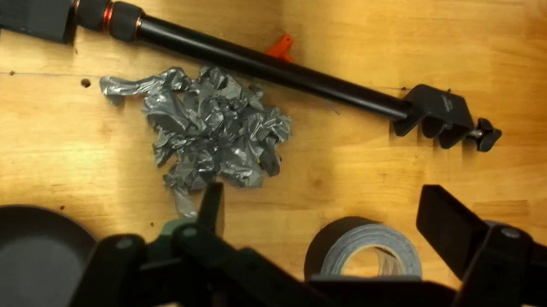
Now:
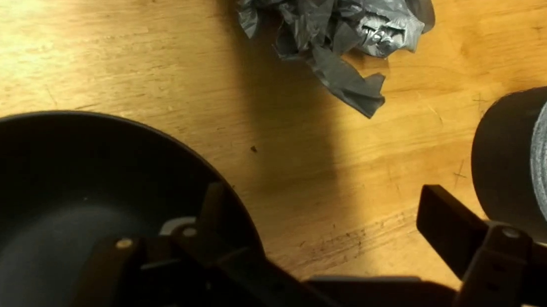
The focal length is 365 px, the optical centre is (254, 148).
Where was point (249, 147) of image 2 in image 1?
[148, 223]
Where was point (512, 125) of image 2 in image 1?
[326, 242]
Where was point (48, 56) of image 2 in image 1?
[43, 155]
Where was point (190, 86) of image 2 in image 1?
[120, 182]
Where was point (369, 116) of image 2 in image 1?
hidden
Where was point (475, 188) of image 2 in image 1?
[303, 275]
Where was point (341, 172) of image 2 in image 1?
hidden
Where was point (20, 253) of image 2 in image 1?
[4, 258]
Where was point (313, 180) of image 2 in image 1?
hidden
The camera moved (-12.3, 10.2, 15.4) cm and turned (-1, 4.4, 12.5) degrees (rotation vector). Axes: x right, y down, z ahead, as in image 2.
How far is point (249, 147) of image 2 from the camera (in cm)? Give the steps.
Match in image 1: (148, 223)
Lens distortion: small
Corrected for the turn = (148, 223) rotated by (1, -4.4, -12.5) degrees = (136, 243)
Parallax in x = 136 - 249 = -113 px
Pixels from centre = 136 - 254 = -118 px
Depth = (focal length * move right - pixels from centre * move ahead) / parallax = (365 * (-12.3) - (-118) * 15.4) / (-113) = (-4489.5 - (-1817.2)) / (-113) = -2672.3 / (-113) = 23.6 cm
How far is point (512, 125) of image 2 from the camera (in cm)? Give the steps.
Match in image 1: (326, 242)
Lens distortion: small
Corrected for the turn = (326, 242) rotated by (1, -4.4, -12.5) degrees = (315, 220)
Parallax in x = 315 - 512 = -197 px
Pixels from centre = 315 - 254 = 61 px
Depth = (focal length * move right - pixels from centre * move ahead) / parallax = (365 * (-12.3) - 61 * 15.4) / (-197) = (-4489.5 - 939.4) / (-197) = -5428.9 / (-197) = 27.6 cm
